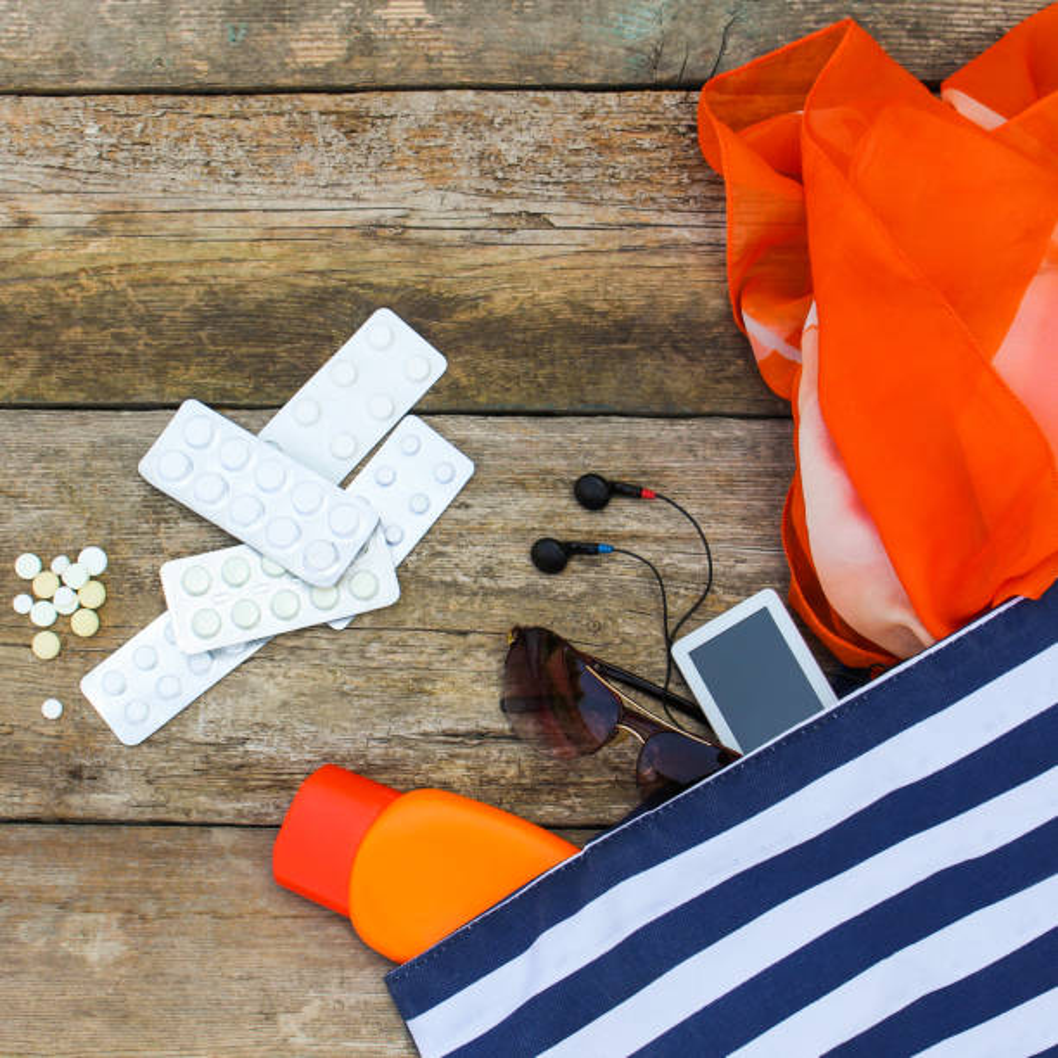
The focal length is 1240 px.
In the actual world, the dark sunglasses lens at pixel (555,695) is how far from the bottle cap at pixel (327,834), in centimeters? 11.8 cm
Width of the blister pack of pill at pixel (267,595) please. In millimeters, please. 37 mm
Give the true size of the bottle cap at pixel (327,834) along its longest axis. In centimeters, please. 5.9 cm
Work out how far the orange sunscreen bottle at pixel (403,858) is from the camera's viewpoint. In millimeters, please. 544 mm
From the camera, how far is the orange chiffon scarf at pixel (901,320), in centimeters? 51.8 cm
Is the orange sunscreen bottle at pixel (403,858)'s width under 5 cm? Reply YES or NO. NO
